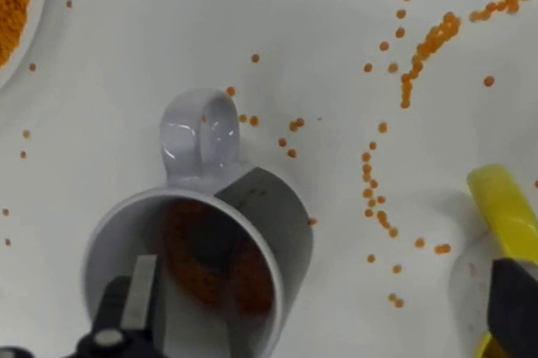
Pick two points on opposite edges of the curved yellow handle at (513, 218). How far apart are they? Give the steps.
True size ≈ 1.7 cm
Opposite edges: (491, 231), (530, 209)
Size in the image = √((530 - 491)² + (231 - 209)²) = 45 px
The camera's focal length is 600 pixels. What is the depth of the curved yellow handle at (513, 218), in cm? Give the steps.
Depth = focal length × true size / size in the image = 600 × 1.7 / 45 = 22.7 cm
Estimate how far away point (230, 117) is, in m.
0.302
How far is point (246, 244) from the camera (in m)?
0.315
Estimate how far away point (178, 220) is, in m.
0.330
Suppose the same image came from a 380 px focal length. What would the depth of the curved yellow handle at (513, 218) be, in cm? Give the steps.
Depth = focal length × true size / size in the image = 380 × 1.7 / 45 = 14.4 cm
